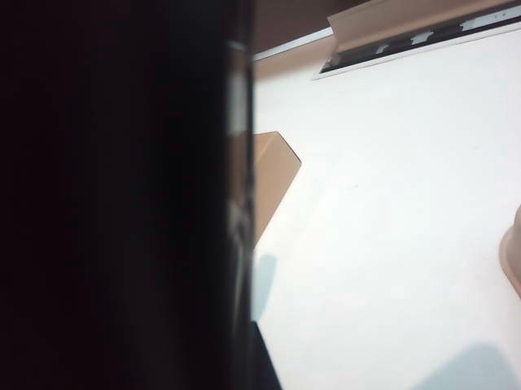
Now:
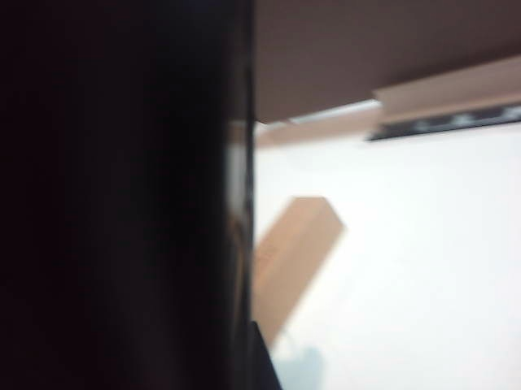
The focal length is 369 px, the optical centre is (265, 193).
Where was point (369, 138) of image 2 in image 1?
[323, 69]
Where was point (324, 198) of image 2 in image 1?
[278, 133]
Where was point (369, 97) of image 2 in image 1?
[324, 25]
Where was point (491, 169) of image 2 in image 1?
[442, 86]
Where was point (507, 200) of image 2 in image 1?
[458, 115]
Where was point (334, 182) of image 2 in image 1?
[291, 117]
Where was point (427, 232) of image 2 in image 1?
[381, 156]
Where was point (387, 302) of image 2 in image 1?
[344, 228]
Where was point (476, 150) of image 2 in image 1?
[428, 69]
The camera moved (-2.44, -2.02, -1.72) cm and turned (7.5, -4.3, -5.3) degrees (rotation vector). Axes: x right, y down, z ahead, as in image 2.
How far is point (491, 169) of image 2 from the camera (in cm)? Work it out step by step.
Same point in image 1: (442, 86)
Lens distortion: small
Corrected for the turn = (442, 86) rotated by (-7.5, 4.3, 5.3) degrees = (479, 152)
Parallax in y = 152 - 169 = -17 px
Pixels from centre = 152 - 193 = -41 px
Depth = (focal length * move down - pixels from centre * move ahead) / parallax = (369 * (-2.02) - (-41) * (-1.72)) / (-17) = (-745.38 - 70.52) / (-17) = -815.9 / (-17) = 48.0 cm
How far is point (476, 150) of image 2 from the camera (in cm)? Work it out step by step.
Same point in image 1: (428, 69)
Lens distortion: small
Corrected for the turn = (428, 69) rotated by (-7.5, 4.3, 5.3) degrees = (465, 134)
Parallax in y = 134 - 150 = -16 px
Pixels from centre = 134 - 193 = -59 px
Depth = (focal length * move down - pixels from centre * move ahead) / parallax = (369 * (-2.02) - (-59) * (-1.72)) / (-16) = (-745.38 - 101.48) / (-16) = -846.86 / (-16) = 52.9 cm
